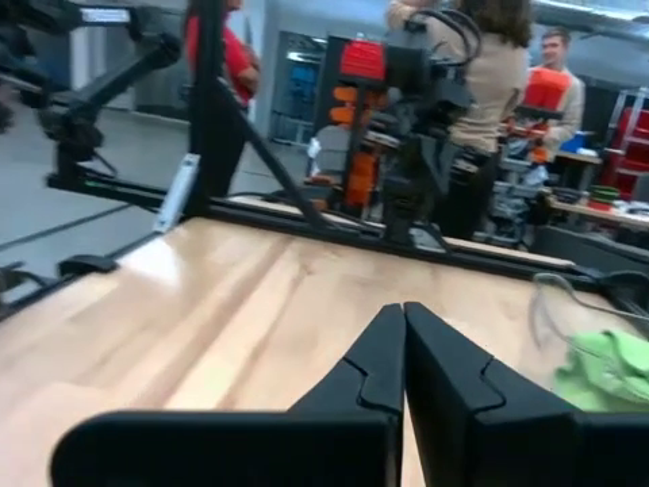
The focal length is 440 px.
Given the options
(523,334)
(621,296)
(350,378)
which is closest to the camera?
(350,378)

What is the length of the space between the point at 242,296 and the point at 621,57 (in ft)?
18.071

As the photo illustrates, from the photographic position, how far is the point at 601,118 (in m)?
4.534

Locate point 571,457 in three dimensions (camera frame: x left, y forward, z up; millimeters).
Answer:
(-21, 35, -18)

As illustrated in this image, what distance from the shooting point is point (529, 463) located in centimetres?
4.2

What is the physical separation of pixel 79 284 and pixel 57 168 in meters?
0.423

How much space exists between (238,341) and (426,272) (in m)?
0.371

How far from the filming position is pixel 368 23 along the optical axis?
4714mm

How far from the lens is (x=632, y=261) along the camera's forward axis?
1.810 meters

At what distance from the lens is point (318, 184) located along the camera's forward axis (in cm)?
267.0

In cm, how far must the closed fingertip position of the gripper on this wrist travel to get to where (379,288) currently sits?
51.6

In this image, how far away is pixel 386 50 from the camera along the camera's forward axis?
0.547 meters

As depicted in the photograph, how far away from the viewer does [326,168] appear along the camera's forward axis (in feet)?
9.643

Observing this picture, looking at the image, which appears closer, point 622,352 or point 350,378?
point 350,378

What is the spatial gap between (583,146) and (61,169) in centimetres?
517.3

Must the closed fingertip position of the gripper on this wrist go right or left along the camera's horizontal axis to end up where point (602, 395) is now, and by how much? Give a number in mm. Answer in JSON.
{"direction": "right", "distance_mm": 197}

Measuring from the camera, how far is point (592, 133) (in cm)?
458.7

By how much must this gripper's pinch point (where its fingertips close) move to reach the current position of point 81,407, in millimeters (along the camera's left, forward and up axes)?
(195, 221, -100)

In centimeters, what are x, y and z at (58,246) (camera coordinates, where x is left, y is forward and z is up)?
(152.1, 261.5, -2.0)

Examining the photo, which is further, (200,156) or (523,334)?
(200,156)

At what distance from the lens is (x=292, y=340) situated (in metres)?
0.457

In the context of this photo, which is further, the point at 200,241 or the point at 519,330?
the point at 200,241

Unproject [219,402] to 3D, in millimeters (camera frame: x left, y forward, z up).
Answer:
(83, 352, -126)

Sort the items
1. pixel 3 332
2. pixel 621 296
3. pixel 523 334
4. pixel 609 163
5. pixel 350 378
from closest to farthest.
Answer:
pixel 350 378 < pixel 3 332 < pixel 523 334 < pixel 621 296 < pixel 609 163

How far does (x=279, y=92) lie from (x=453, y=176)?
4.835m

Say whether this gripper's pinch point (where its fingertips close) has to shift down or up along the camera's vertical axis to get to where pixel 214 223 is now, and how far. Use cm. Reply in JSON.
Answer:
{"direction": "up", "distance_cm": 5.3}

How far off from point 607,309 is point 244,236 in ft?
1.979
